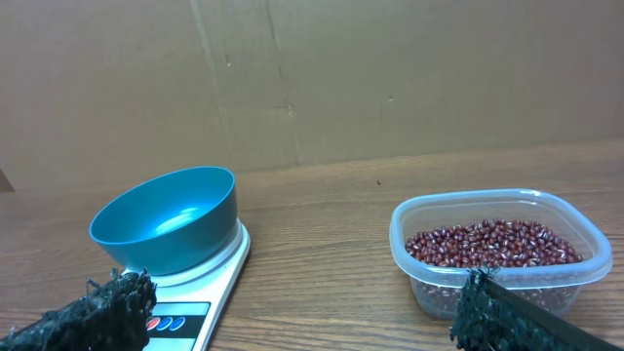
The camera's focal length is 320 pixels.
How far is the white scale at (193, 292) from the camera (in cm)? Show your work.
Real size: about 7.2 cm
Edge pixels: (168, 274), (227, 302)
Size in the image = sqrt((227 - 168)^2 + (302 - 274)^2) = 65 px
Depth = focal length * real size / size in the image = 320 * 7.2 / 65 = 35.4 cm
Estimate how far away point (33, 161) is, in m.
0.77
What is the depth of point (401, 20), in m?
0.51
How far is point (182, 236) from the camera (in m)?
0.32
